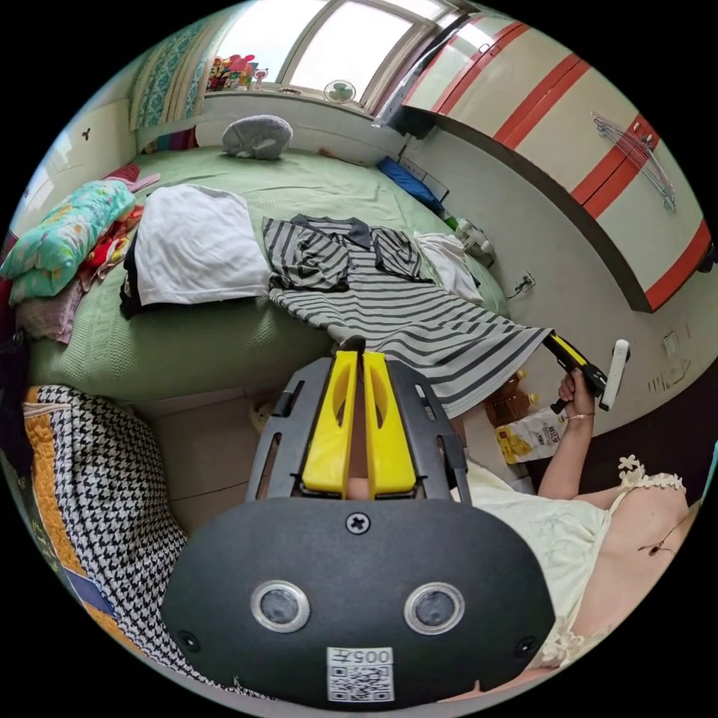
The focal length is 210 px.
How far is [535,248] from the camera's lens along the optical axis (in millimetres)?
988

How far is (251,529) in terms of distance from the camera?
0.140 feet

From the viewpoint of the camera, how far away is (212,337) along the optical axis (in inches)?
16.06

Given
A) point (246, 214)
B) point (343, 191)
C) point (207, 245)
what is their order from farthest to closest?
point (343, 191), point (246, 214), point (207, 245)

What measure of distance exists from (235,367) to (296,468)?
0.481 metres

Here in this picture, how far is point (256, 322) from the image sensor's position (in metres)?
0.465

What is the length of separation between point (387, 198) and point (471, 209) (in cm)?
74.0

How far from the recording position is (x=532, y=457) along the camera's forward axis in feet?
3.643

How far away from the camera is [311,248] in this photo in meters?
0.617

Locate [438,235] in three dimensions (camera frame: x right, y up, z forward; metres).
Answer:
(0.391, 0.641, 0.905)

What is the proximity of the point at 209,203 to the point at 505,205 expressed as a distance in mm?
1738

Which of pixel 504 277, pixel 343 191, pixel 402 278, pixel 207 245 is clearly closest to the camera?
pixel 207 245

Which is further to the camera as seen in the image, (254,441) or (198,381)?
(254,441)

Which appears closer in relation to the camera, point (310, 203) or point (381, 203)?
point (310, 203)

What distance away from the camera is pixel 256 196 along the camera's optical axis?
0.639m

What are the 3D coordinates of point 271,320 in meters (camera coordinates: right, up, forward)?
(-0.221, 0.105, 0.482)

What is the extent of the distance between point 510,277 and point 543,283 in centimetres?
24.7

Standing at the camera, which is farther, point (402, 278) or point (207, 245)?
point (402, 278)

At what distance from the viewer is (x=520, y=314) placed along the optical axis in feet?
3.949

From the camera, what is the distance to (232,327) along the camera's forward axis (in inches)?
17.12

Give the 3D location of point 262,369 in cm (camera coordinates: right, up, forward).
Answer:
(-24.9, -1.5, 49.7)

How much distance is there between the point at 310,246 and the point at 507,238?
1.417 meters

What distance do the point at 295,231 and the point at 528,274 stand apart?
1.463 meters
